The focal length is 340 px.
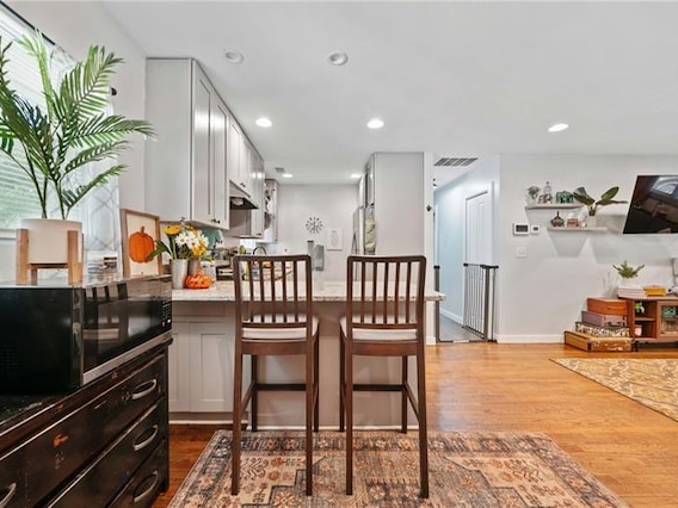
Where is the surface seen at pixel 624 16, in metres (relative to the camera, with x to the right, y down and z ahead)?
(1.60, -1.34, 1.94)

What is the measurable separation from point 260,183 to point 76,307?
3.86 m

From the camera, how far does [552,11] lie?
1886mm

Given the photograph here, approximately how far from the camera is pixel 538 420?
244cm

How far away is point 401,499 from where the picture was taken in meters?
1.62

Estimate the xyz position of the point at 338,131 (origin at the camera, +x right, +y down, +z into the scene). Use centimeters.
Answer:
(-1, -135, 371)

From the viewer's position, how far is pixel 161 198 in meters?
2.34

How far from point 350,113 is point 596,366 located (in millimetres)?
3584

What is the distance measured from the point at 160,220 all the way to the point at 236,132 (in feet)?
4.76

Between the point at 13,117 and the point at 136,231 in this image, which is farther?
the point at 136,231

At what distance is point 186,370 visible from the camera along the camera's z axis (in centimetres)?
223

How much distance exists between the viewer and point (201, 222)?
2588 mm

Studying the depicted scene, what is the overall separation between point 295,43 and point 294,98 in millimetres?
753

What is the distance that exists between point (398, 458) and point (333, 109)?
2.80 m

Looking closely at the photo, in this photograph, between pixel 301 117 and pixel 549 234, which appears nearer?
pixel 301 117

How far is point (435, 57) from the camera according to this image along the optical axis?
2314mm

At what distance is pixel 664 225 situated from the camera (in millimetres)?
4388

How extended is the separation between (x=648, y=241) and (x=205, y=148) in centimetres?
561

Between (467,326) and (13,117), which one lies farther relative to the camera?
(467,326)

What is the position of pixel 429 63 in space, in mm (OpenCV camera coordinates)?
(630, -1340, 2386)

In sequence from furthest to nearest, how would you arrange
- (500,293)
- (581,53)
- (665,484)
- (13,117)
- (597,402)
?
(500,293) → (597,402) → (581,53) → (665,484) → (13,117)

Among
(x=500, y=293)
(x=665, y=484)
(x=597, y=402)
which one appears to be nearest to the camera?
(x=665, y=484)

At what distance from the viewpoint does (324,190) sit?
6.68 metres
